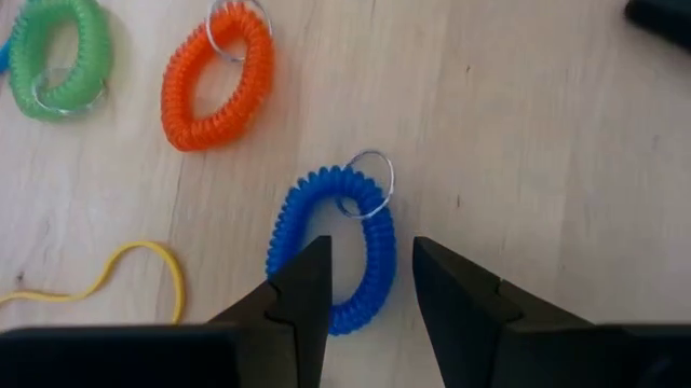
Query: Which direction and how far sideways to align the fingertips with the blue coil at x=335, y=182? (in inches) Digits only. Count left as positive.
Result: 0.5
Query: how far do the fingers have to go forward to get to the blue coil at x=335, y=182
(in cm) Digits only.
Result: 2.0
